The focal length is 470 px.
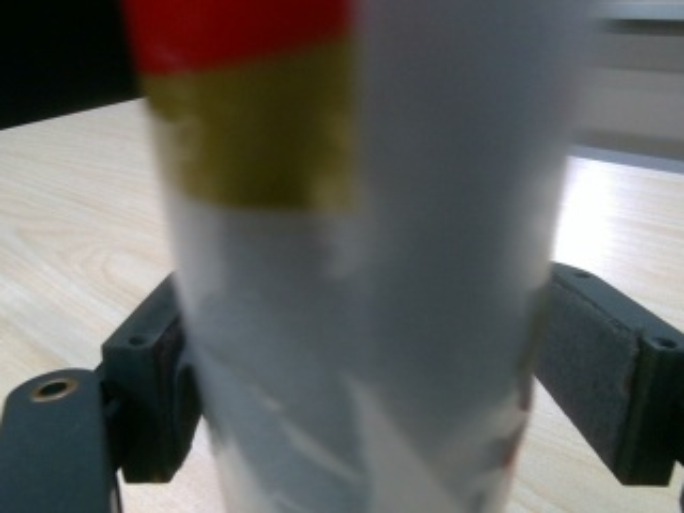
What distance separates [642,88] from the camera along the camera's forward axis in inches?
38.79

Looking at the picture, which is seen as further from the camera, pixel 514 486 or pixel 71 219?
pixel 71 219

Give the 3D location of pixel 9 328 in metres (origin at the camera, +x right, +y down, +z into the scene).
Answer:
(-0.167, 0.036, 0.229)

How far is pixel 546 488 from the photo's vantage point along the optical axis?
15.6 cm

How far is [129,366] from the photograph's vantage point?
6.7 cm

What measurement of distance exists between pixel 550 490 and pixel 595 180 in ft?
0.98

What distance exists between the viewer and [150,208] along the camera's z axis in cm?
34.5

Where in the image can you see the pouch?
[362,257]

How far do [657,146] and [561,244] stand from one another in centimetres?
92.1

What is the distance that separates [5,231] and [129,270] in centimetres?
12.1

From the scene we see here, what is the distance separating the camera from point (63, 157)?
44.9cm

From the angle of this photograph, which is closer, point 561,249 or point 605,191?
point 561,249

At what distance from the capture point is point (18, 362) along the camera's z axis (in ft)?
0.68

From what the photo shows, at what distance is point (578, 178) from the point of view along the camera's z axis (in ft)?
1.27

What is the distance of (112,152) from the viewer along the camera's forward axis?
454 mm

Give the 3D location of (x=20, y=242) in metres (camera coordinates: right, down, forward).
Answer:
(-0.215, -0.009, 0.304)

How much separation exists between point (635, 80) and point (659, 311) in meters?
0.97

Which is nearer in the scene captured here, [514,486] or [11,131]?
[514,486]
